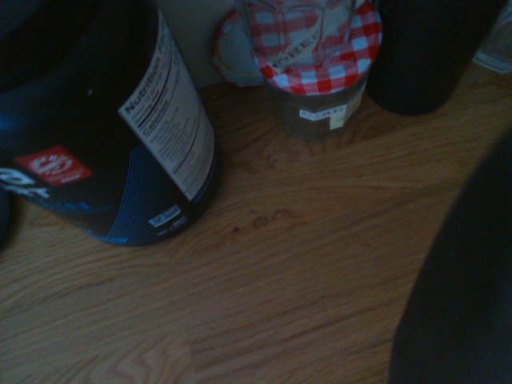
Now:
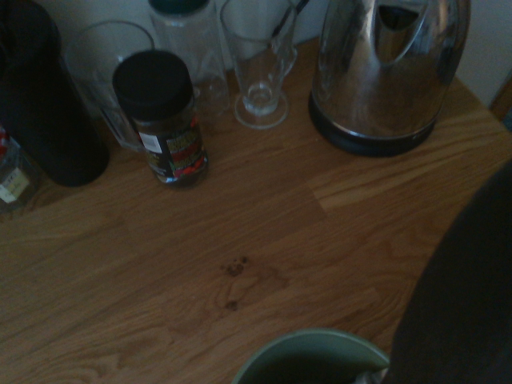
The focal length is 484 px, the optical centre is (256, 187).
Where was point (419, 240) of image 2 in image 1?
out of view
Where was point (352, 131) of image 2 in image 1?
out of view
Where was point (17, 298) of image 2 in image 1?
[346, 265]
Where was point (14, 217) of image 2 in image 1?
[328, 149]
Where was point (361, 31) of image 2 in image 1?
out of view
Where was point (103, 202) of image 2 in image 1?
[453, 143]
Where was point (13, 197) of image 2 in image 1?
[342, 122]
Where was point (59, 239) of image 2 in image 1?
[395, 190]
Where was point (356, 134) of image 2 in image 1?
out of view
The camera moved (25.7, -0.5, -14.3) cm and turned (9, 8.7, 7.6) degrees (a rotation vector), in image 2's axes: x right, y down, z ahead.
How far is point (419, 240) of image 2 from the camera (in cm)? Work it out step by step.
In image 1: out of view, so can't triangulate
Estimated depth ≈ 51.0 cm
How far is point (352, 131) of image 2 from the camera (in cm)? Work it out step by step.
In image 1: out of view, so can't triangulate
Estimated depth ≈ 53.7 cm
